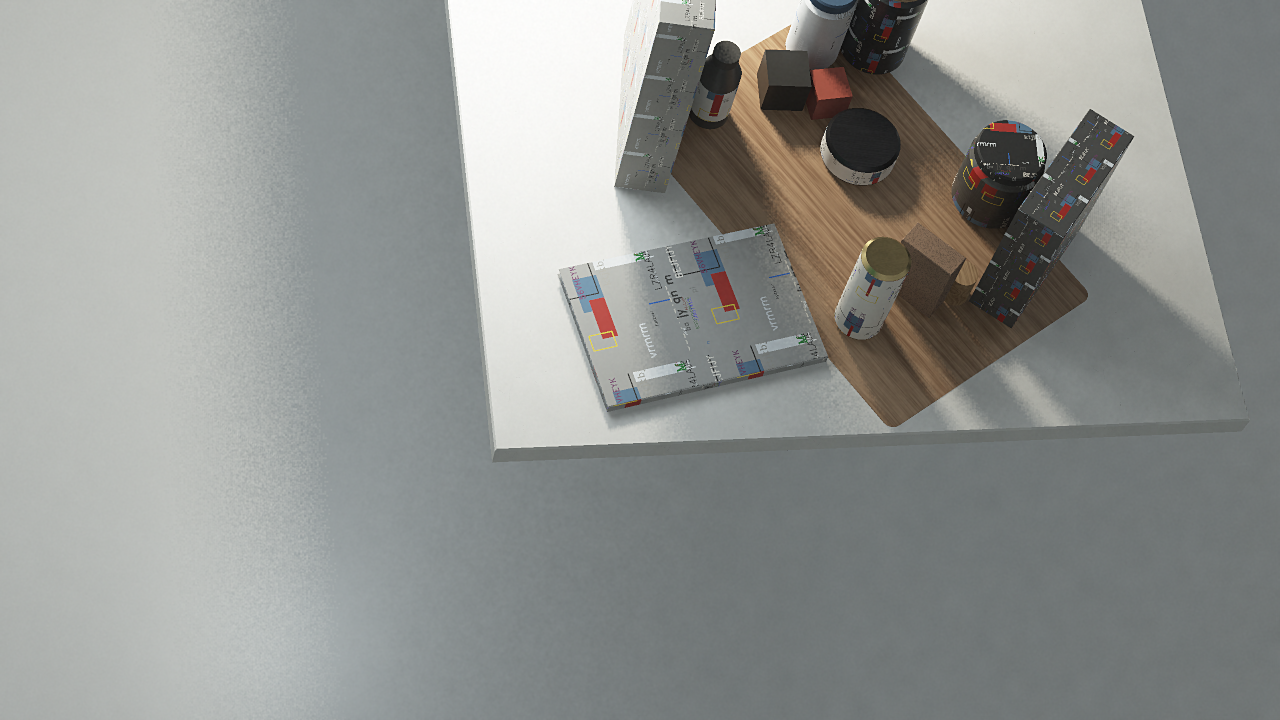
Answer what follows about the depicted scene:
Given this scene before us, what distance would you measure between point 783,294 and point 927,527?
858 millimetres

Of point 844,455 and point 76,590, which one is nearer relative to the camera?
point 76,590

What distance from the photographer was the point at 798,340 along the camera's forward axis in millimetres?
2709

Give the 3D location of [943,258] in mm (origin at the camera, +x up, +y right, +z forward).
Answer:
(107, 319, 2688)

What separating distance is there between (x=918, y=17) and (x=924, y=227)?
26.6 cm

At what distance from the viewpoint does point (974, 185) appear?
109.23 inches

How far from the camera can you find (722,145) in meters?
2.83

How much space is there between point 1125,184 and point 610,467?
897mm

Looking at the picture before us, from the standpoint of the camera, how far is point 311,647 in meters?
3.28

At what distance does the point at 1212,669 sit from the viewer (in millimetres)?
3465

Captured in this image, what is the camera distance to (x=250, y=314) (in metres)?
3.50

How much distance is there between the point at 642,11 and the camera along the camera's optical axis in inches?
106.05

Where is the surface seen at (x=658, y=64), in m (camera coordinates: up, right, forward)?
(0.298, 0.019, 2.575)

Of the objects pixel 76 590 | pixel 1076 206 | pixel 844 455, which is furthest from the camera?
pixel 844 455

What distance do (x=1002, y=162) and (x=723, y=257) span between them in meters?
0.32

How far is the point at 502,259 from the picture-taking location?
106.82 inches

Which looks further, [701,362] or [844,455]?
[844,455]

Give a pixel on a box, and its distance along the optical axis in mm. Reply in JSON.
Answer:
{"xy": [659, 86], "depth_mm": 2609}
